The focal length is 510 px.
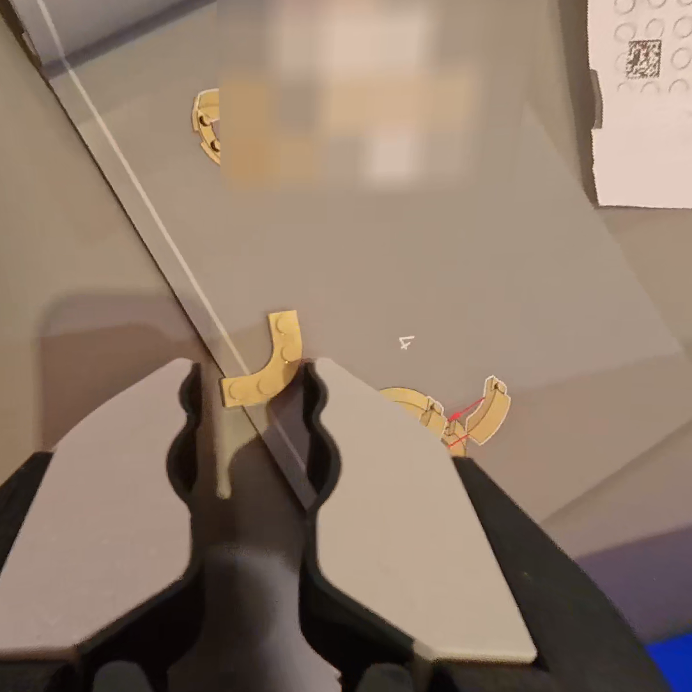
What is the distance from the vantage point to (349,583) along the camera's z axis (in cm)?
6.9

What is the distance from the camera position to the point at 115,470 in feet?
0.27

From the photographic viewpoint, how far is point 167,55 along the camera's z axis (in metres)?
0.15

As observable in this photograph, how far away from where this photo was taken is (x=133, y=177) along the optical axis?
0.472 ft

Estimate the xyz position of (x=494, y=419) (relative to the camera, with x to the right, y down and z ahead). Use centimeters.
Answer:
(4.1, 2.3, 16.1)

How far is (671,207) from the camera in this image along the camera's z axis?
0.19 meters

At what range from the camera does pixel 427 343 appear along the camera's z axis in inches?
6.32

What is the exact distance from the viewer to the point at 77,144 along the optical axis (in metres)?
0.15

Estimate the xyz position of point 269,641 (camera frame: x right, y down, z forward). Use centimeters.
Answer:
(-2.2, 8.3, 13.3)

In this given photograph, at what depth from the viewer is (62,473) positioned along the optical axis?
0.259 feet

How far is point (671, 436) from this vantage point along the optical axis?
18.0 cm

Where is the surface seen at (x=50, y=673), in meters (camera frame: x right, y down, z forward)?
(-0.034, 0.038, 0.051)
